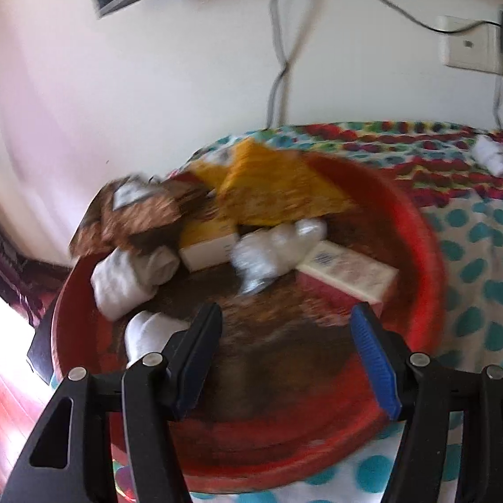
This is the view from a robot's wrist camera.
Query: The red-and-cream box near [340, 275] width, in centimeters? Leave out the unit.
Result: 4.0
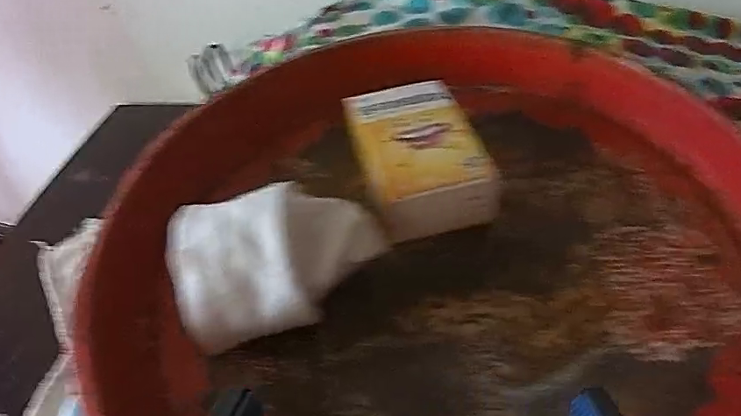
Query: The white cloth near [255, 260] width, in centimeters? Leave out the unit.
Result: 5.5
